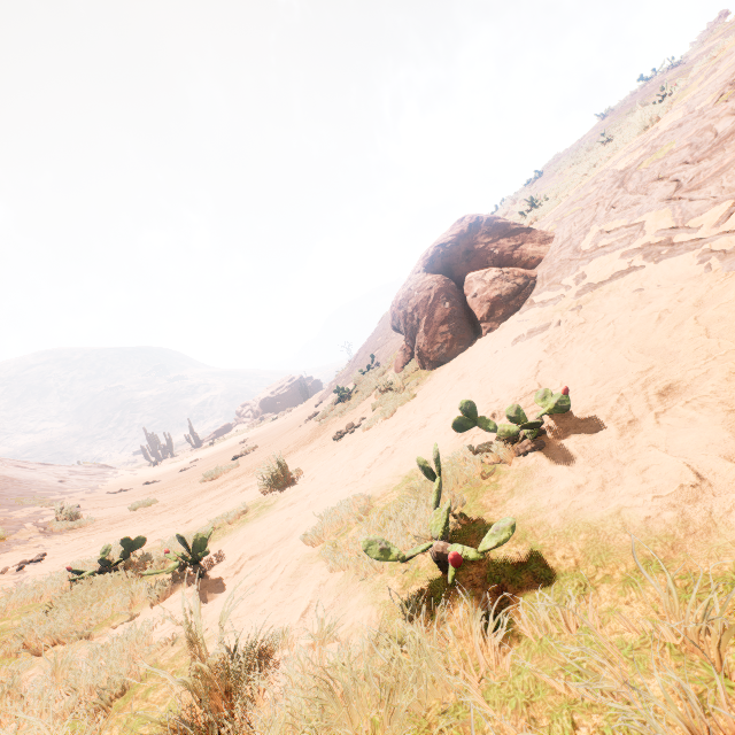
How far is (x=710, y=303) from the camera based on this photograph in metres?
3.09

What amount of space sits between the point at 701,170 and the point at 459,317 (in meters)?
3.78

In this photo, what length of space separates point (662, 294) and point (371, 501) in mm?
3548

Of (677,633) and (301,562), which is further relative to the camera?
(301,562)

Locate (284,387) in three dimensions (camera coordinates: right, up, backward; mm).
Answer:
(-13034, -3146, -57531)

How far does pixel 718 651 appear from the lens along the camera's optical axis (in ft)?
2.98

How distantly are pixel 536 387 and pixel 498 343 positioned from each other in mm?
2298

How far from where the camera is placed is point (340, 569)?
2.23 metres

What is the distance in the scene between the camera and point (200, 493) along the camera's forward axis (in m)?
7.61

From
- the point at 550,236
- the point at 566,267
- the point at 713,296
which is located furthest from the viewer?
the point at 550,236

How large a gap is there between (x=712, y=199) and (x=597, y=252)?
1.42m

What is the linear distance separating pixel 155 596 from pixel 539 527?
2.87 m

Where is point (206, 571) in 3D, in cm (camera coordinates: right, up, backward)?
(-132, -166, -300)

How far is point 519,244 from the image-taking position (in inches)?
296

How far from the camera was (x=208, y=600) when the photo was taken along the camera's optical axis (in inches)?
103

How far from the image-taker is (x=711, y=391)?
2109 millimetres

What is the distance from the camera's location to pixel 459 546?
1480 millimetres

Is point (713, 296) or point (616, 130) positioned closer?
point (713, 296)

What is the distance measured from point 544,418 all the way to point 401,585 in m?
1.75

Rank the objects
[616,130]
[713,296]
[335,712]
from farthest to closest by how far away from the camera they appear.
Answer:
[616,130] → [713,296] → [335,712]

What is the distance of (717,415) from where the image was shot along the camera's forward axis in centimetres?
192

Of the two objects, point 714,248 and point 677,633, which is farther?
point 714,248

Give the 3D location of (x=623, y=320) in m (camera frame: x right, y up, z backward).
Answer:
(2.63, 0.48, -3.78)
